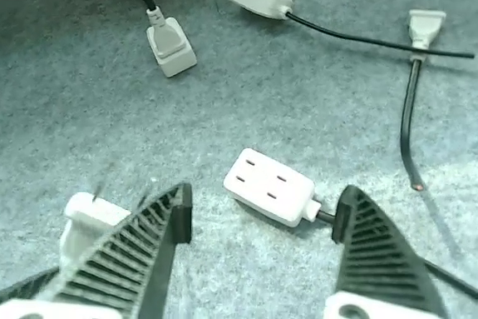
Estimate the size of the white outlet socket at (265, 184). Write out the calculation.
Actual span ≈ 5.6 cm
Opposite edges: (232, 166), (316, 214)
Span in pixels = sqrt((316 - 232)^2 + (214 - 166)^2) = 97 px
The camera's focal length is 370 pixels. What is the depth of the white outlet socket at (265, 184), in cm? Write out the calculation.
Depth = focal length * actual span / span in pixels = 370 * 5.6 / 97 = 21.4 cm
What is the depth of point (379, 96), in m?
0.248
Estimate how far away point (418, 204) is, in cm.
20.8
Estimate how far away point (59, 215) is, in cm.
27.4
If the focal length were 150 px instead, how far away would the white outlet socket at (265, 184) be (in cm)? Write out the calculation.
Depth = focal length * actual span / span in pixels = 150 * 5.6 / 97 = 8.7 cm
